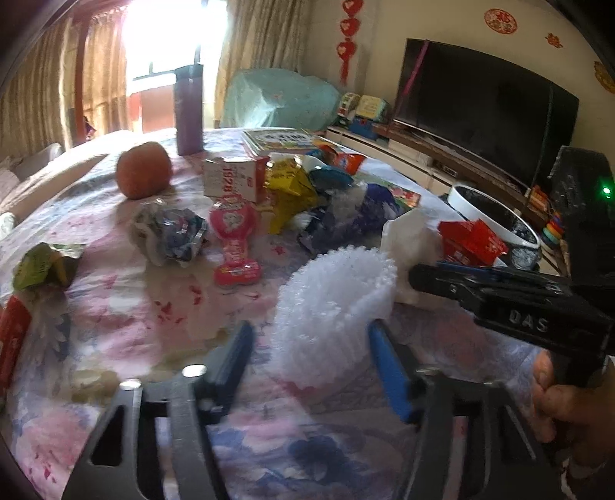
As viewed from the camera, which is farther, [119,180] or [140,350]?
[119,180]

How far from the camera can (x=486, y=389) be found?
61mm

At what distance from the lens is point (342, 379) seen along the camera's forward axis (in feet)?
0.420

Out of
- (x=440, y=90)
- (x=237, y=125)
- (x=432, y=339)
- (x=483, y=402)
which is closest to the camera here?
(x=483, y=402)

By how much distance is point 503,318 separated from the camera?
100mm

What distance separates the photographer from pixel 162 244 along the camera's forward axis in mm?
177

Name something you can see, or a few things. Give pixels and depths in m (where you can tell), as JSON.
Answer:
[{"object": "purple flask", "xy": [188, 111], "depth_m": 0.349}, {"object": "white foam fruit net", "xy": [334, 303]}, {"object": "floral tablecloth", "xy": [127, 326], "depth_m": 0.133}]

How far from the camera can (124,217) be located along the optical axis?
0.235 m

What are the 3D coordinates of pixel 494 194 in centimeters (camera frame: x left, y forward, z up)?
(-98.5, 96.0, 37.3)

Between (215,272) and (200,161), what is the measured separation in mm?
306

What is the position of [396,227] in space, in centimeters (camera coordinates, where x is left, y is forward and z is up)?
(-6.8, 18.2, 3.0)

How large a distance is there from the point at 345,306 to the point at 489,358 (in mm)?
158

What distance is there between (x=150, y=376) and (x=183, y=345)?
32 mm

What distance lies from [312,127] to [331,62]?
0.810 m

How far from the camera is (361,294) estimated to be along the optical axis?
12.0cm

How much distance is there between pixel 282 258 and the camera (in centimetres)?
21.7

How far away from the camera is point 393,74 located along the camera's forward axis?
53.02 inches

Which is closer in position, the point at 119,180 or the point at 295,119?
the point at 119,180
